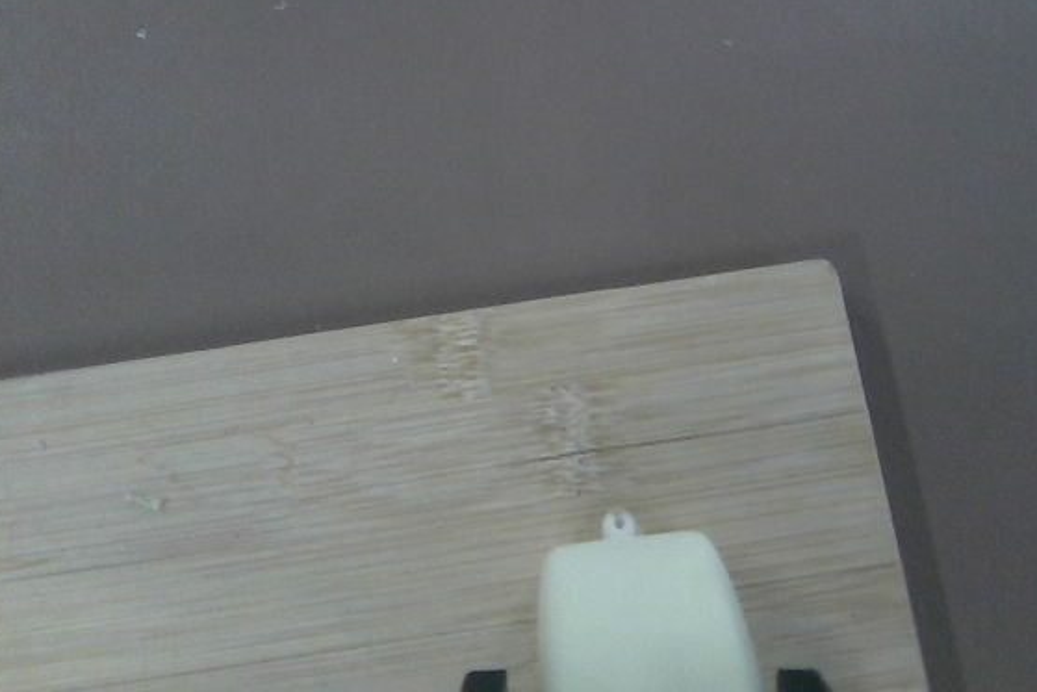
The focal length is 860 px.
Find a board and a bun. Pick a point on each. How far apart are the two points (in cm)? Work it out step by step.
Board: pixel (357, 449), depth ≈ 18.2 cm
Bun: pixel (646, 607), depth ≈ 14.8 cm
Difference in the image plane ≈ 6.1 cm
Depth difference = 18.2 - 14.8 = 3.4 cm
Straight-line distance = sqrt(difference in the image plane^2 + depth difference^2) = sqrt(6.1^2 + 3.4^2) = 7.0 cm
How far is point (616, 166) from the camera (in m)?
0.213
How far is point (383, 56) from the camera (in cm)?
22.0
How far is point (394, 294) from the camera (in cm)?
20.7
